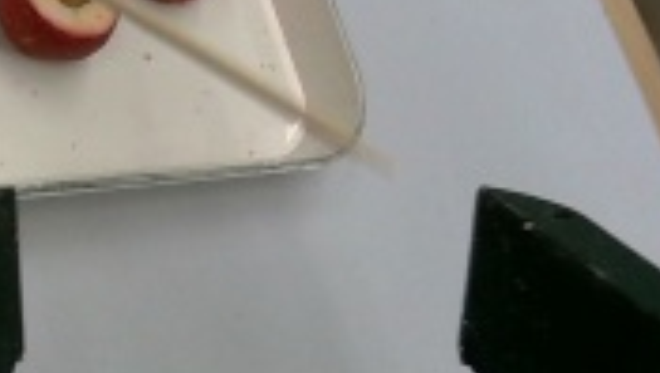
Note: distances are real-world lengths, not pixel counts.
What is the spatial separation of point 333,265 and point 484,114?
114 millimetres

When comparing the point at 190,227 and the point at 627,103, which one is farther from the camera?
the point at 627,103

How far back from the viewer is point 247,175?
21.0cm

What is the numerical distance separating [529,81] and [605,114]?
5.2cm

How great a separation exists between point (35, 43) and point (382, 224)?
126 mm

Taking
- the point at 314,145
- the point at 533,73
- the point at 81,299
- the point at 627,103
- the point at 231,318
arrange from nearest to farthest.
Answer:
the point at 81,299 < the point at 231,318 < the point at 314,145 < the point at 533,73 < the point at 627,103

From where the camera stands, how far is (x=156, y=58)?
221 mm

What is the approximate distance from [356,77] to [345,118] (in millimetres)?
14

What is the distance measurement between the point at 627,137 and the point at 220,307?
255 mm

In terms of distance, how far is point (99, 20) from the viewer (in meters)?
0.188

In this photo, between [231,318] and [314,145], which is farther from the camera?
[314,145]

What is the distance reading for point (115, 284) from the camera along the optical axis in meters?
0.190

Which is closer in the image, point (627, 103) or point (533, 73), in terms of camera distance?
point (533, 73)

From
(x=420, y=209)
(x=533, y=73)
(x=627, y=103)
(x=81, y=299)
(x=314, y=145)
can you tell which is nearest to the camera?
(x=81, y=299)

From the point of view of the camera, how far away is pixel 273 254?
0.229m

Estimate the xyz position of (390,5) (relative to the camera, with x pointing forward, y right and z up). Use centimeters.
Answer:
(31.4, 2.1, 6.7)

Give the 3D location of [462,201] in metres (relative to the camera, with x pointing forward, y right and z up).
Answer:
(0.299, 0.044, -0.005)

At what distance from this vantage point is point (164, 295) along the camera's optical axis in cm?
19.9

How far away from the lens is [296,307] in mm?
227

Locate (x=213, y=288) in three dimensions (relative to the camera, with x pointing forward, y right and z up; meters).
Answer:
(0.210, -0.030, -0.026)

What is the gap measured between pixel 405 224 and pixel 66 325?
0.127 meters

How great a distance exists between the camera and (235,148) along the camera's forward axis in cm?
22.9

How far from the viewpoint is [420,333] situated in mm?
258
